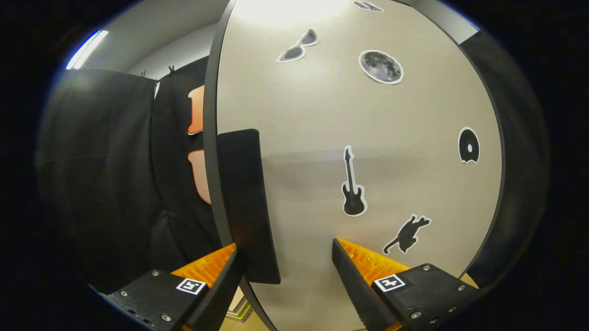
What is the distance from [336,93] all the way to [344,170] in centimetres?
7.6

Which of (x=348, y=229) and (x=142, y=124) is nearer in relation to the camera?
(x=348, y=229)

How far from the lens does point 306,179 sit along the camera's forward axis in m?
0.143

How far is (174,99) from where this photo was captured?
0.659 metres

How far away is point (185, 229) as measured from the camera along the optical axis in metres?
0.691

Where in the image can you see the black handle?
(246, 201)

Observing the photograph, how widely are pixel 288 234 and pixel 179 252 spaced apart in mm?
870

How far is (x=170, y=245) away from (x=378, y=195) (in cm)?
95.9

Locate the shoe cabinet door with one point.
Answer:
(369, 131)

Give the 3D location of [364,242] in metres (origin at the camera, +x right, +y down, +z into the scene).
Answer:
(0.065, 0.080, 0.138)

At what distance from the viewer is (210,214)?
682mm

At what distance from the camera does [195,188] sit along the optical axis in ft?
2.228

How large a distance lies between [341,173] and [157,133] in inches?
36.31

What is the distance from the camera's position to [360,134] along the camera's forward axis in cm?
13.6

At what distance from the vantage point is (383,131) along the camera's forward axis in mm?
134

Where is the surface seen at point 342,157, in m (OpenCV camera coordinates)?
(0.039, -0.007, 0.139)

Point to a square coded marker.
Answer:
[389, 282]

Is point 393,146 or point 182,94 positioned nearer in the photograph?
point 393,146

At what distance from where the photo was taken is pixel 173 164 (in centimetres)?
68.3
